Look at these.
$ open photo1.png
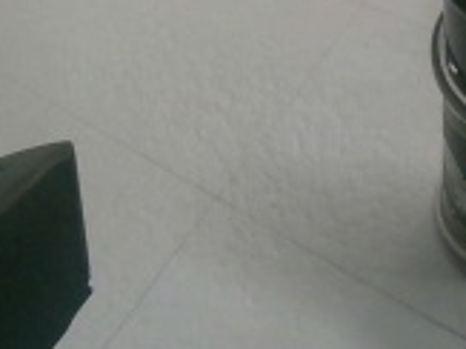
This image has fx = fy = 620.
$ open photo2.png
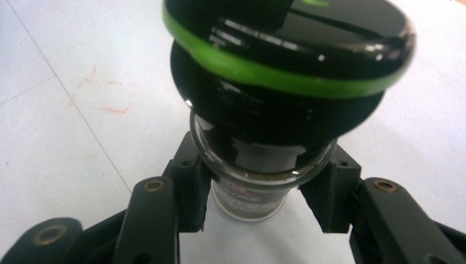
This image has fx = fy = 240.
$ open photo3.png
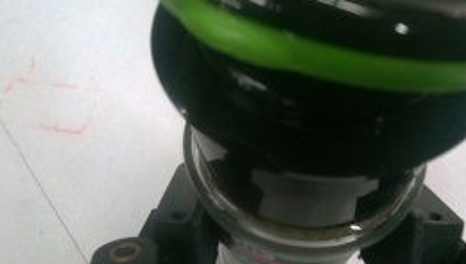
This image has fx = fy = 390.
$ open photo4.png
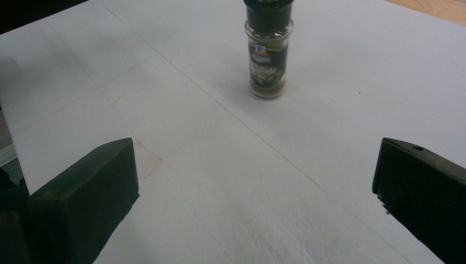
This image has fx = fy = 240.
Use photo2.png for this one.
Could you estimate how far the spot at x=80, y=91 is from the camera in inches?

It's about 6.6 inches away.

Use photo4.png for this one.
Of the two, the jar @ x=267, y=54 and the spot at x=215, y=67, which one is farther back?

The spot at x=215, y=67, by depth.

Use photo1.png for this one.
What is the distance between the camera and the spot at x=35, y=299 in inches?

About 3.3 inches.

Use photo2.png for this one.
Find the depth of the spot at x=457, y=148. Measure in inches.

It's roughly 5.7 inches from the lens.

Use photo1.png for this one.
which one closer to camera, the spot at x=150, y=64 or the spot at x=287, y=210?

Going with the spot at x=287, y=210.

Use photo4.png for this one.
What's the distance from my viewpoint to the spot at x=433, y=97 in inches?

The depth is 9.6 inches.

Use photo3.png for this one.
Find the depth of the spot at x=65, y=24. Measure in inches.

7.9 inches, roughly.

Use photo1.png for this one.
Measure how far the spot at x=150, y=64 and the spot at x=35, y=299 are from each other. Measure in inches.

Best guess: 6.7 inches.

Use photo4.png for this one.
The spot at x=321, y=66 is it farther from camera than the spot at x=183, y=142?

Yep

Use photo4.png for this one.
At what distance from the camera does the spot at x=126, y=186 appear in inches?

3.0 inches.

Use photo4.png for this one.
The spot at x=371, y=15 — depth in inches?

It's about 13.1 inches away.

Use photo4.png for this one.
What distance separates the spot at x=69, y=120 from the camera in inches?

Its depth is about 10.8 inches.

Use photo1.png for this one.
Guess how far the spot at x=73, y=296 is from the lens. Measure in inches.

The depth is 3.6 inches.

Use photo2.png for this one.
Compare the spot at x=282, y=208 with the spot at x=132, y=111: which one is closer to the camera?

The spot at x=282, y=208 is nearer.

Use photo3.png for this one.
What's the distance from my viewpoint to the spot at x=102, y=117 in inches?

The depth is 6.6 inches.

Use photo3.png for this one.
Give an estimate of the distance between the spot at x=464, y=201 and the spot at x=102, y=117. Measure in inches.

That's roughly 5.8 inches.

